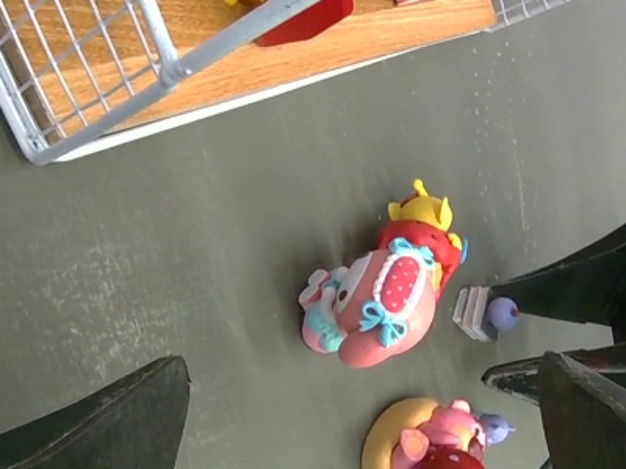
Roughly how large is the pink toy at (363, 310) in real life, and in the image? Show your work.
Real size ≈ 6.0 cm
Endpoints: (302, 335), (433, 283)
Size in the image = sqrt((433 - 302)^2 + (335 - 283)^2) = 141 px
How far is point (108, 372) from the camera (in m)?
0.197
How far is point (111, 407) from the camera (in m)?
0.107
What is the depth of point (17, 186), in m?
0.180
